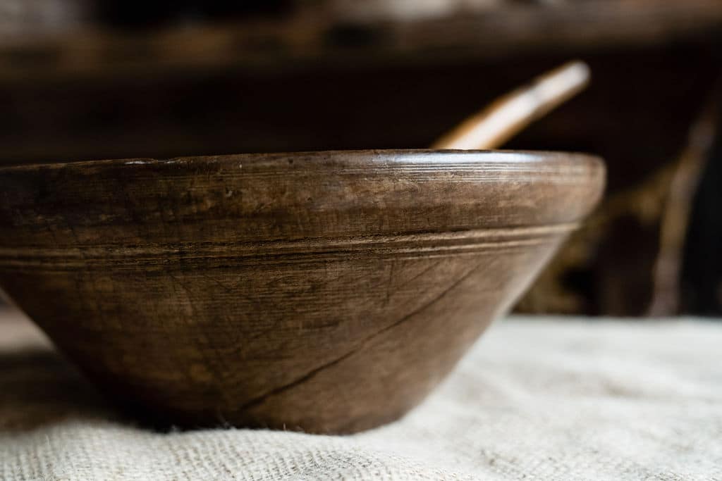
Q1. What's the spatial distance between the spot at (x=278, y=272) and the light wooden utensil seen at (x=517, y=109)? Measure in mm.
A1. 178 mm.

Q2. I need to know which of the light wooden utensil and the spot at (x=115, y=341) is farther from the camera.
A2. The light wooden utensil.

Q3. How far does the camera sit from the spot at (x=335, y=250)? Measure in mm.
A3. 361 mm.

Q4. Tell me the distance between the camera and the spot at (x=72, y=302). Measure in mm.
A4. 386 mm.

